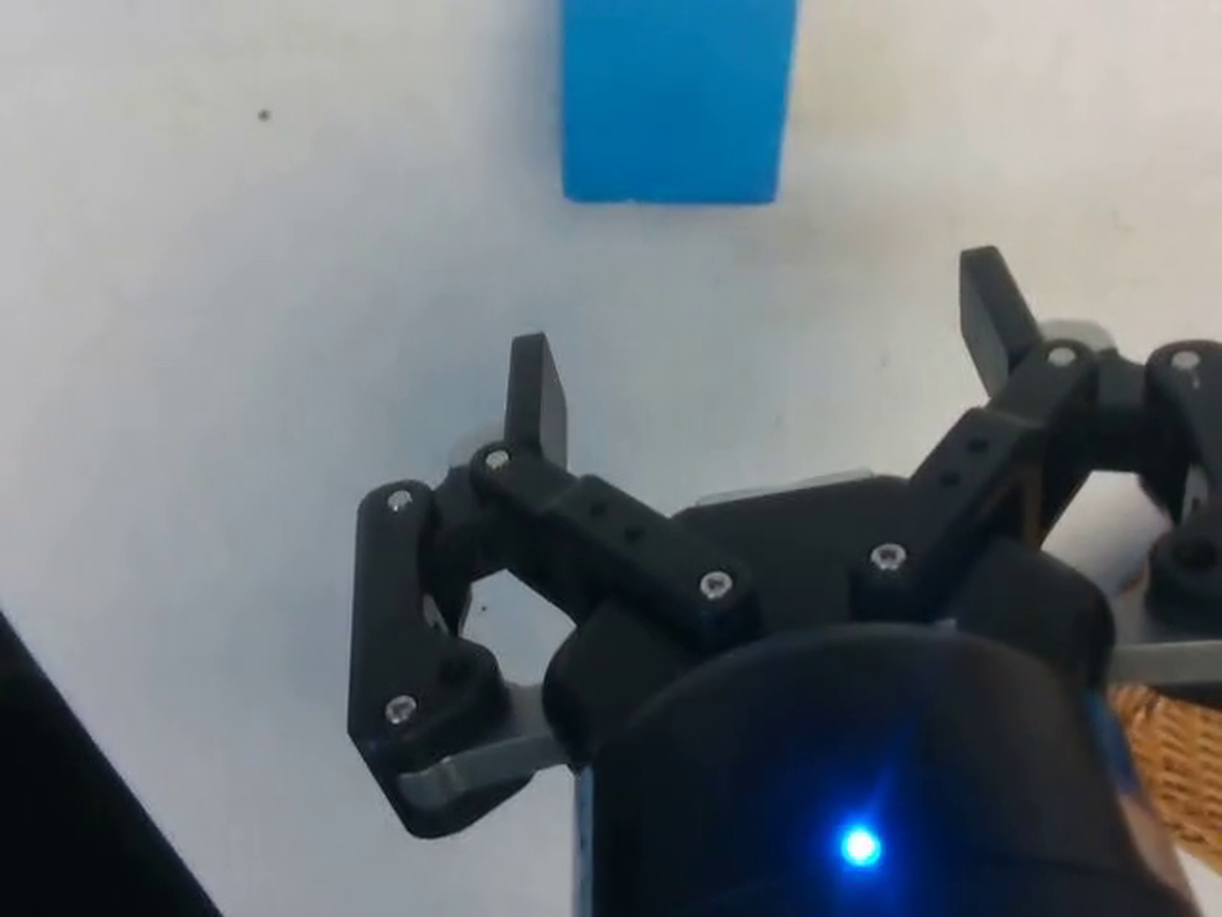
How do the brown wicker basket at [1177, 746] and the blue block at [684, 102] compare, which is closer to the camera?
The blue block.
